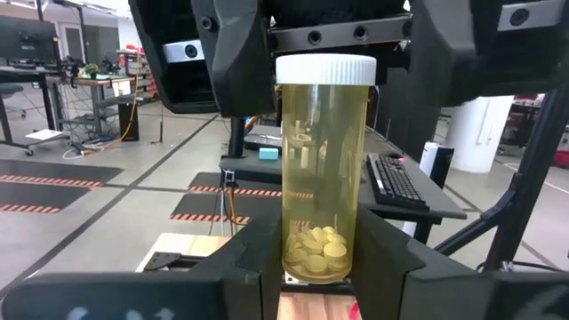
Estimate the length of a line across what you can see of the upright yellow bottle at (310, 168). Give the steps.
Physical size ≈ 2.3 cm
Edge pixels: (282, 168), (361, 168)
Size in pixels = 361 - 282 = 79 px
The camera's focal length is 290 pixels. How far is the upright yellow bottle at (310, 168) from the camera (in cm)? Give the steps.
Depth = focal length * physical size / size in pixels = 290 * 2.3 / 79 = 8.4 cm
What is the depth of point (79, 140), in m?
3.715
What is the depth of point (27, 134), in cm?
347.4
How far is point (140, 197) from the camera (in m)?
2.599
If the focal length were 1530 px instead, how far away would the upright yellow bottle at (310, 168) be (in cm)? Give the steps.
Depth = focal length * physical size / size in pixels = 1530 * 2.3 / 79 = 44.5 cm
